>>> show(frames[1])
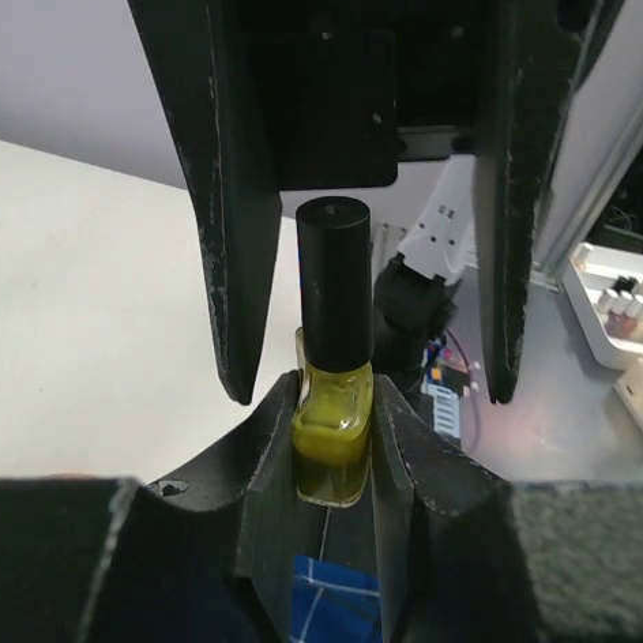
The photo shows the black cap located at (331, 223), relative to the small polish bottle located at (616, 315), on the left.
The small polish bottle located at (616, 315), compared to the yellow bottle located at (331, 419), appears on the right side in the image.
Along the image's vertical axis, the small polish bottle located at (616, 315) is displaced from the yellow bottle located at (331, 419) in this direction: up.
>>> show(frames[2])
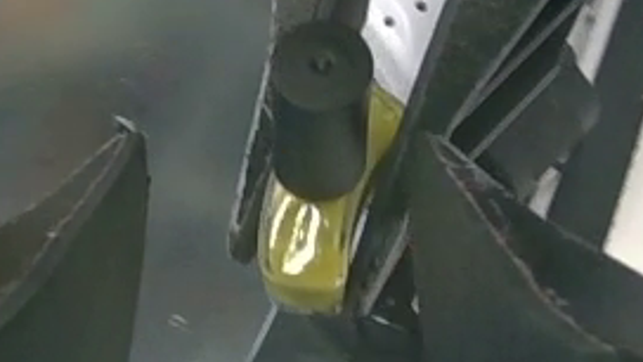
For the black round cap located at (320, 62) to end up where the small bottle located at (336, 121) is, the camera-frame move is 0.1 in right, 0.3 in down and 0.0 in back.
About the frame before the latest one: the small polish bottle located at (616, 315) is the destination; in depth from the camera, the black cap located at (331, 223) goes farther
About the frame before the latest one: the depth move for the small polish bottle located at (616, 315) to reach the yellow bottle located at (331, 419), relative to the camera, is closer
